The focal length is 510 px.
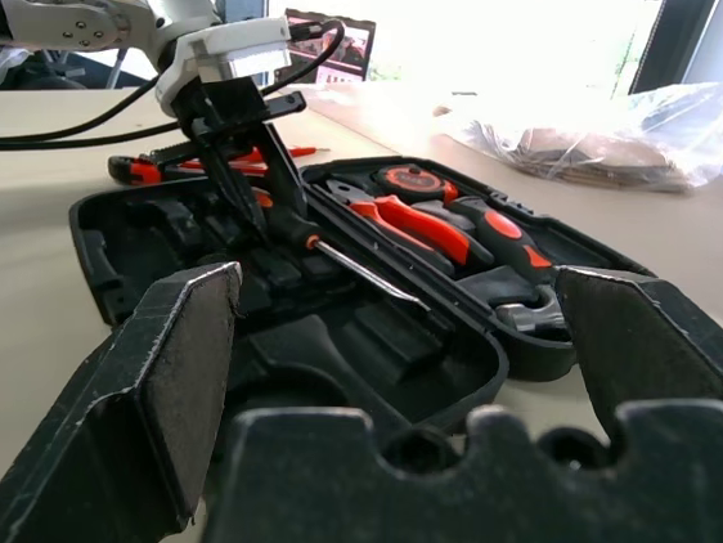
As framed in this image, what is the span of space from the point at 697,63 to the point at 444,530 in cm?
67.4

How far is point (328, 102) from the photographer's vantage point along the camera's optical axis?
0.723 meters

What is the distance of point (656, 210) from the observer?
49.0 cm

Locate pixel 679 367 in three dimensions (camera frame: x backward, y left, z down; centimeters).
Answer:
(-6.6, -4.2, 1.3)

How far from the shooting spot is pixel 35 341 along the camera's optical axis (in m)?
0.233

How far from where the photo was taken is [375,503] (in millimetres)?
45

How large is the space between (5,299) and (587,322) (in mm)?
276

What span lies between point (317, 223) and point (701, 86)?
19.65 inches

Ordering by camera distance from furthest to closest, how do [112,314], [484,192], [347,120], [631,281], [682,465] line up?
[347,120] → [484,192] → [112,314] → [631,281] → [682,465]

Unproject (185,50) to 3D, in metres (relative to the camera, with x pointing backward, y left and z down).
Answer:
(-0.259, 0.091, -0.114)

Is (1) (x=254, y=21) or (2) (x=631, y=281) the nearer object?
(2) (x=631, y=281)

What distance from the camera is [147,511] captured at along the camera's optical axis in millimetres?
64

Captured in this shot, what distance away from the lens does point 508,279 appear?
290mm

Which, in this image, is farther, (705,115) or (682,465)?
(705,115)

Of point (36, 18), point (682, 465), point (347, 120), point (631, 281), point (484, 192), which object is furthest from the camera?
point (347, 120)

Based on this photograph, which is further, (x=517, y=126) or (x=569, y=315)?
(x=517, y=126)

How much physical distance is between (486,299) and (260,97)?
0.171m

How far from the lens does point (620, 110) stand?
0.587 m

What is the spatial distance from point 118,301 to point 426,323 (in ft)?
0.474

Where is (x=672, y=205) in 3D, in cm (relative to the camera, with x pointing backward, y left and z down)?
(-51.0, -31.7, -6.8)

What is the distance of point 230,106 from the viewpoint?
284 millimetres

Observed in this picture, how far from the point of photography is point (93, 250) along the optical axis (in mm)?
260

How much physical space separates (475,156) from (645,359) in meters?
0.531
